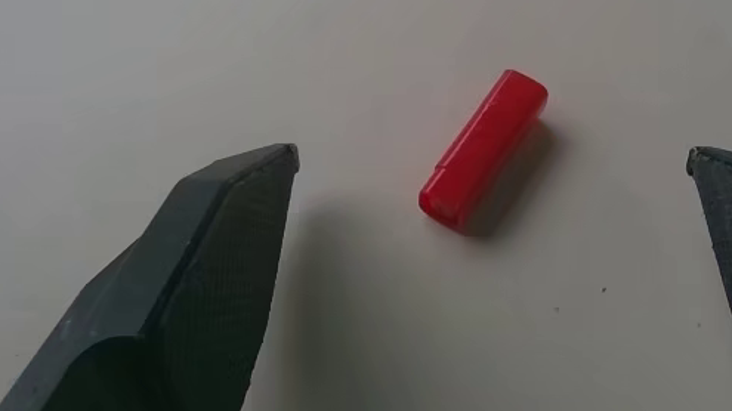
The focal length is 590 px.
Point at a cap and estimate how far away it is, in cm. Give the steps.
Position in the image: (479, 148)
Opposite edges: (460, 132), (506, 165)
Size in pixels = sqrt((506 - 460)^2 + (165 - 132)^2) = 57 px
True size ≈ 1.0 cm
Depth = focal length * true size / size in pixels = 590 * 1.0 / 57 = 10.4 cm
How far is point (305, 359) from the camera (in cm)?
9.5
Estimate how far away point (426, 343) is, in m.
0.10
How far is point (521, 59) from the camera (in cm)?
12.9
